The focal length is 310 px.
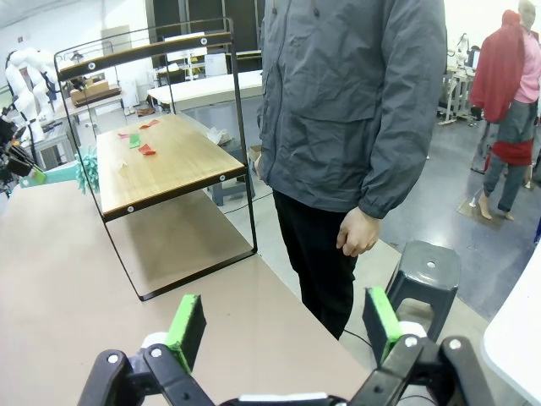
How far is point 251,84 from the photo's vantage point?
190.0 cm

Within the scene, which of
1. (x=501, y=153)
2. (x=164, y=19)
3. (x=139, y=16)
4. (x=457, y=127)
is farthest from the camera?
(x=164, y=19)

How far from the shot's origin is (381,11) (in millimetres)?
409

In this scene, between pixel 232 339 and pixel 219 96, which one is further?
pixel 219 96

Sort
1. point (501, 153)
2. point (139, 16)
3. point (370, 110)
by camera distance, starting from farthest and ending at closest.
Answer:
point (139, 16) → point (501, 153) → point (370, 110)

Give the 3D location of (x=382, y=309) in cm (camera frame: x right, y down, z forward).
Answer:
(4.5, 4.0, 11.4)

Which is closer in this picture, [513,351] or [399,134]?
[513,351]

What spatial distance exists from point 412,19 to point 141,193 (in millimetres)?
477

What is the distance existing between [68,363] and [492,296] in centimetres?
178.5

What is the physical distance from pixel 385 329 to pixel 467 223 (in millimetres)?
2194

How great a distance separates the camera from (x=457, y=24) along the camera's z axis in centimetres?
350.0

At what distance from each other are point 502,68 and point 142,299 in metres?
2.14

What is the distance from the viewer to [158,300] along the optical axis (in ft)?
1.41

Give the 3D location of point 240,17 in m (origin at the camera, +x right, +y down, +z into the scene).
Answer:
(-0.689, -4.427, 5.952)

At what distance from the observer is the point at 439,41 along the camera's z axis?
14.83 inches

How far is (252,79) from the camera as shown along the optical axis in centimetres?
208.9

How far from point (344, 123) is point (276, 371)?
1.416ft

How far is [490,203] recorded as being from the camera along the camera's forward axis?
2.01 metres

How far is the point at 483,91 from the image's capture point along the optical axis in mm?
1548

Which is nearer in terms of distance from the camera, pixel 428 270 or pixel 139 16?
pixel 428 270

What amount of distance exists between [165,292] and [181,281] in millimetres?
31

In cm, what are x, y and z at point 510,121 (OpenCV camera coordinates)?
(156.8, -58.8, 148.0)

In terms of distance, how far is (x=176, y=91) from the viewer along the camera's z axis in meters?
1.86
